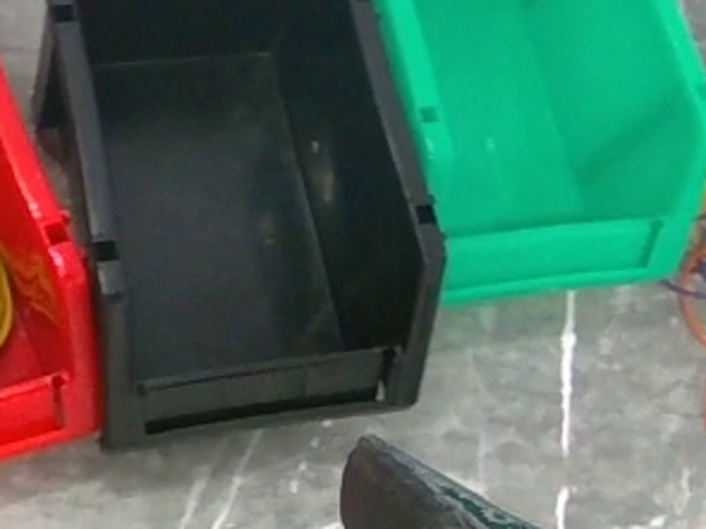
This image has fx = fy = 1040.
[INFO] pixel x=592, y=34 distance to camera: 479 mm.
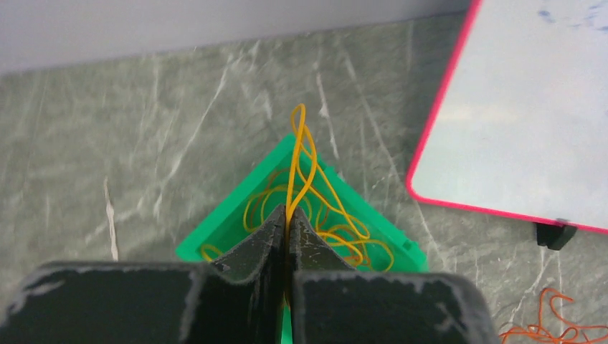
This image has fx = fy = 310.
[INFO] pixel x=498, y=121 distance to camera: 263 mm.
